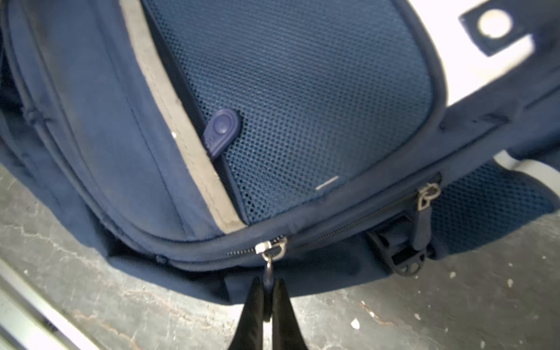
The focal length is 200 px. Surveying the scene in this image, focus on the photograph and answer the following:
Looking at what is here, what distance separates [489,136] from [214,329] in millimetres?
226

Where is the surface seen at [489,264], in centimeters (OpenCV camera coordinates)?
(20.0, 7.6, 17.8)

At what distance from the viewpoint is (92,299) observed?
7.14 inches

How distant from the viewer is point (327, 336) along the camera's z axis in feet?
0.574

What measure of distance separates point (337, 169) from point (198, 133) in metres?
0.066

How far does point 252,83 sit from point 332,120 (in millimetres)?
42

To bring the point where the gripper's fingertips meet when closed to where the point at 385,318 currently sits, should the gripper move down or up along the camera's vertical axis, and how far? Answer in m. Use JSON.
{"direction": "down", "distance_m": 0.070}

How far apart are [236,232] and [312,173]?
43 mm

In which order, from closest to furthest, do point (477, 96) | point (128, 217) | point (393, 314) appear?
point (477, 96)
point (128, 217)
point (393, 314)

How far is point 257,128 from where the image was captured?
9.1cm

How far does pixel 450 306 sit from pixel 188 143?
251mm

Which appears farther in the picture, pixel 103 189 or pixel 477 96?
pixel 103 189

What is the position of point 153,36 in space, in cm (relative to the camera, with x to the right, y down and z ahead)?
(-6.1, -6.8, 10.3)

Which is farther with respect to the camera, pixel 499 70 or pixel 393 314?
pixel 393 314

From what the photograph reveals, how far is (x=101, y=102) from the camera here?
10.8 centimetres

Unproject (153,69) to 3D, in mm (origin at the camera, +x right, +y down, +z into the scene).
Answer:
(-58, -50, 99)

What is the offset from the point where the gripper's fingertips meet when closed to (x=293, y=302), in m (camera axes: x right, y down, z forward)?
(0.023, 0.058, 0.083)

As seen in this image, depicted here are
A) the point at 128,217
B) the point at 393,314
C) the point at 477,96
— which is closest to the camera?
the point at 477,96

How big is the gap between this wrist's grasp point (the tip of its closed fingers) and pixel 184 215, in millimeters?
51

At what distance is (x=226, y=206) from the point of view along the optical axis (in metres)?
0.091

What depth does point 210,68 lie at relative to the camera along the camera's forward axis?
0.099 metres

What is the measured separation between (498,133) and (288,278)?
0.411 feet

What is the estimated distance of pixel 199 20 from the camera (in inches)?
4.08

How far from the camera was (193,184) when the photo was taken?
0.093 meters

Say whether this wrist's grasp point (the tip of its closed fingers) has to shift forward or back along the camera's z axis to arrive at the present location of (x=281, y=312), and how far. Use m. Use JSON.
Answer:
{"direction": "back", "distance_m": 0.025}

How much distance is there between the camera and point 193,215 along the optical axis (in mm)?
94

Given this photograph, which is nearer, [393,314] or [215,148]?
[215,148]
